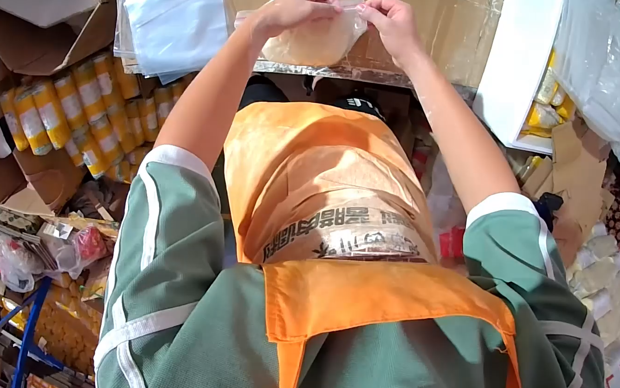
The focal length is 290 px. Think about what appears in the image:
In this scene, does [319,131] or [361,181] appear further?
[319,131]

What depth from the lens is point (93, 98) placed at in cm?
75.1

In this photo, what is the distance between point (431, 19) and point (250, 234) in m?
0.616

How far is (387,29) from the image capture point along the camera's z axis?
34.0 centimetres

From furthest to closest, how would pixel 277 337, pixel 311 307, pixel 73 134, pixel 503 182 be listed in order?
pixel 73 134
pixel 503 182
pixel 311 307
pixel 277 337

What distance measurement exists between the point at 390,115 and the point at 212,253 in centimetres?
92.6

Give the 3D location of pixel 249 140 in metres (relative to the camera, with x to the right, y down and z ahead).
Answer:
(-0.115, -0.101, 0.530)

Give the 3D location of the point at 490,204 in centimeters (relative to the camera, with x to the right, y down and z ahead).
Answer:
(23.0, 1.6, 31.2)

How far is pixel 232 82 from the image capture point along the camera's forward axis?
31.7 centimetres

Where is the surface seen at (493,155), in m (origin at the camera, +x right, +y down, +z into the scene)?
(0.242, -0.047, 0.318)

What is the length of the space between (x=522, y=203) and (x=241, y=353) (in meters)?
0.351

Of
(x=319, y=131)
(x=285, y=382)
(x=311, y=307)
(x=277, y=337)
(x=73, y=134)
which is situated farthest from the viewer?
(x=73, y=134)

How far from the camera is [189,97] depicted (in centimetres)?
29.5

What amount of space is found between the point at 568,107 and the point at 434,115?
52.9 cm

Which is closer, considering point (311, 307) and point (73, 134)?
point (311, 307)

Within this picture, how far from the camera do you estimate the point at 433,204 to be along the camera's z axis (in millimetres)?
902

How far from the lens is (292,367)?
0.513 ft

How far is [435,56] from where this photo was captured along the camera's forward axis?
0.598 m

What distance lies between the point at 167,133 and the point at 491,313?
0.364 metres

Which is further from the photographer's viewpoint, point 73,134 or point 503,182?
point 73,134

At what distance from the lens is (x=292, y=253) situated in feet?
1.154

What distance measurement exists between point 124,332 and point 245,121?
488 mm

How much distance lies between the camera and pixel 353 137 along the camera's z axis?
1.710 feet
